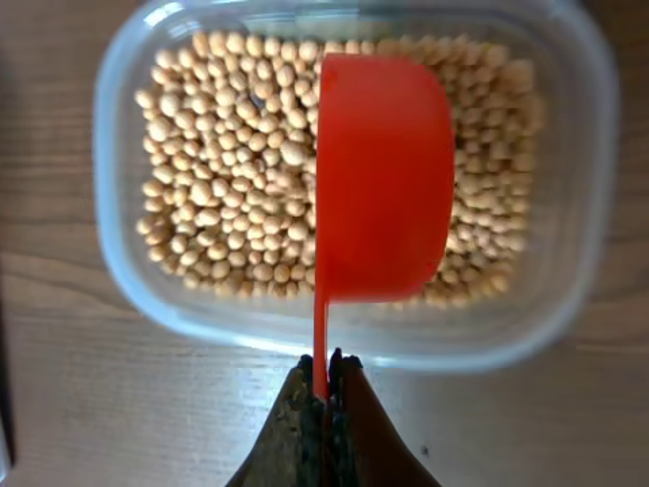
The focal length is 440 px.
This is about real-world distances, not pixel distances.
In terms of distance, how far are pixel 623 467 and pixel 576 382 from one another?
0.144ft

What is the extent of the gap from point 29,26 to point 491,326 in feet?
0.881

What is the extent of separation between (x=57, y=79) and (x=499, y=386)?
27.3 cm

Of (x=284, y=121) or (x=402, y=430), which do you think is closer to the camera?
(x=284, y=121)

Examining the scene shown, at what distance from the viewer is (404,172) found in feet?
0.308

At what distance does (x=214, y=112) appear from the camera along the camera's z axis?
0.156 metres

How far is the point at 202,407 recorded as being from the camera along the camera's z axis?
240 millimetres

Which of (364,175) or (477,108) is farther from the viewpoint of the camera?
(477,108)

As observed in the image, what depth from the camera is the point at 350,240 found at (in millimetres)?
93

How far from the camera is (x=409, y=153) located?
0.094 meters

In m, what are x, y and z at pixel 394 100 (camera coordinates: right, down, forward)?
(0.015, -0.032, 0.097)

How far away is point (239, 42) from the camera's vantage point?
0.146 m

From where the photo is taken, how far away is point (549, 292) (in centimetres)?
13.4

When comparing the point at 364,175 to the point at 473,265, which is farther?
the point at 473,265

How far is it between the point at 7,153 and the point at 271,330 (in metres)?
0.201

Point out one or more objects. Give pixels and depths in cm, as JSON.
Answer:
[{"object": "red scoop", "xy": [381, 176], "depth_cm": 9.3}]

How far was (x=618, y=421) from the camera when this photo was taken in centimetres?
19.7

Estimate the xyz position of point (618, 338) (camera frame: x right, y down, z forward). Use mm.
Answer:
(127, 41, 192)
